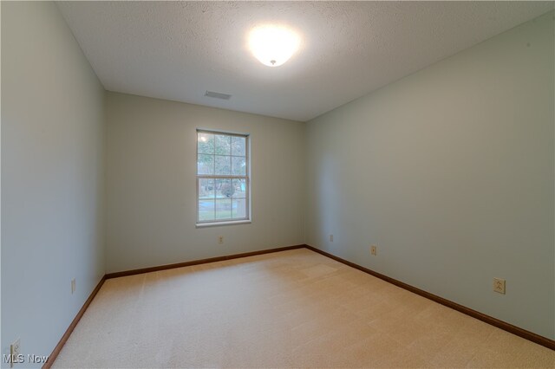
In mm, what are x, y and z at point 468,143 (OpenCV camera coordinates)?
(1778, -383, 2090)

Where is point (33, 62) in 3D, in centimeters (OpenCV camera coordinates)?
(-142, -71, 130)

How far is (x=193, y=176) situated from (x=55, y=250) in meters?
1.96

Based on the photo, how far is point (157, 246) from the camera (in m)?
3.17

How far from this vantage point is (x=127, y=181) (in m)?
3.02

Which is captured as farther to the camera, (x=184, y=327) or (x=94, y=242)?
(x=94, y=242)

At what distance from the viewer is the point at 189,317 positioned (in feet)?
6.65

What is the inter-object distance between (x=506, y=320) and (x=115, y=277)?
4108mm

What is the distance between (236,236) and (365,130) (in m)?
2.58

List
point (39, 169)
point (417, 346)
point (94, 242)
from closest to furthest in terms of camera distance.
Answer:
point (39, 169) → point (417, 346) → point (94, 242)

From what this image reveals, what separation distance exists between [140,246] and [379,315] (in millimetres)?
3002

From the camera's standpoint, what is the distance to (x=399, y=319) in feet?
6.51

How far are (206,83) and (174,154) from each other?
45.8 inches

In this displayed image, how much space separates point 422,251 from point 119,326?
3005 millimetres

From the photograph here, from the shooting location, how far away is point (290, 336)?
1760 millimetres

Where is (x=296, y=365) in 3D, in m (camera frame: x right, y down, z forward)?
(0.12, 1.19, 1.48)

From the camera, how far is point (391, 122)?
110 inches

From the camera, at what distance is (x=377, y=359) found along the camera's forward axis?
152 cm

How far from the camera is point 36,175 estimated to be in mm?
1351

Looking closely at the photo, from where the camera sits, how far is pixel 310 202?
14.0ft

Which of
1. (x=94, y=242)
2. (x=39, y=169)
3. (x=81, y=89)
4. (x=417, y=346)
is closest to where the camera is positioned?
(x=39, y=169)

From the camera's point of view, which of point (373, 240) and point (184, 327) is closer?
point (184, 327)
